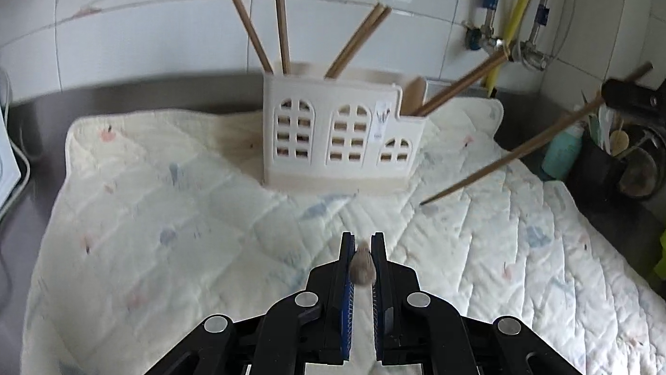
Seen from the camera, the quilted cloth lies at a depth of 25 cm.
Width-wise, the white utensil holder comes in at 19 cm.
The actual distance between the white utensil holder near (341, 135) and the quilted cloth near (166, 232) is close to 22 cm.
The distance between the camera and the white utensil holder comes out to 32 cm.
